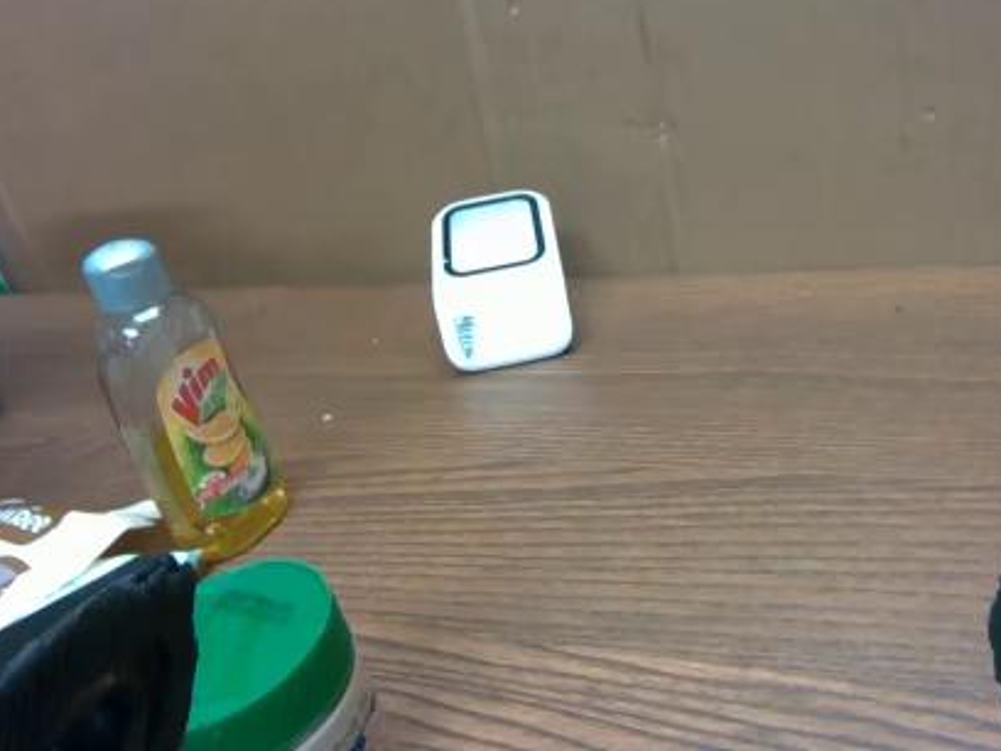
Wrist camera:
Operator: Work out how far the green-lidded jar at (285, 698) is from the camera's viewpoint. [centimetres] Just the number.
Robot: 22.6
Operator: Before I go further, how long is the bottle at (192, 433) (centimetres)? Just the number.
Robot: 16.5
